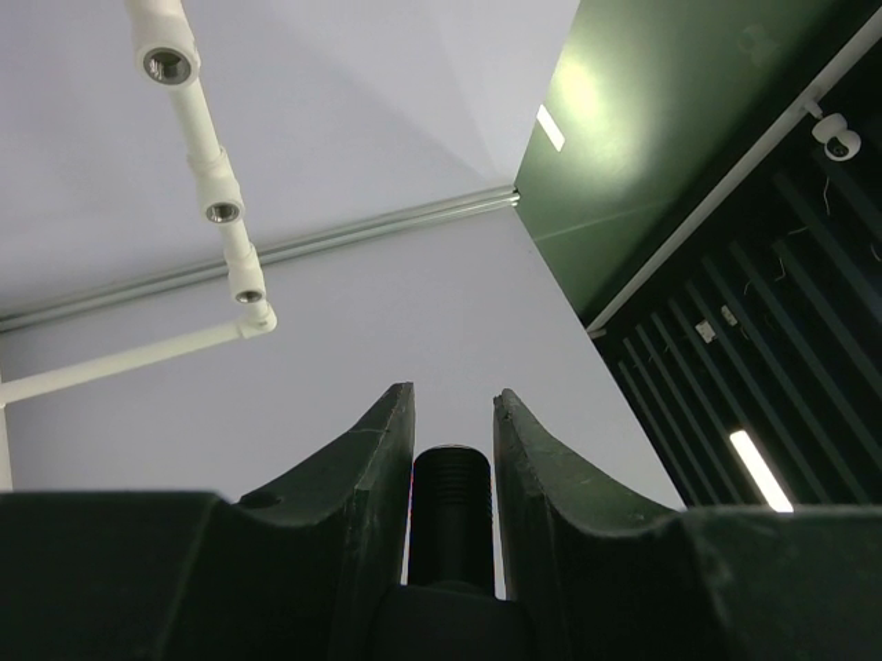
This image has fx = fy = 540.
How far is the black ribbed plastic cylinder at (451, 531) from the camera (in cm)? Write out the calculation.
True size ≈ 3.3 cm
Edge pixels: (451, 446), (451, 583)
Size in the image = 583 − 446 = 137 px
Depth = focal length × true size / size in the image = 540 × 3.3 / 137 = 13.0 cm
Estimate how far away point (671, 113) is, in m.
1.430
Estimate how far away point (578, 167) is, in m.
1.503
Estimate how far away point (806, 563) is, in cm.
3.1
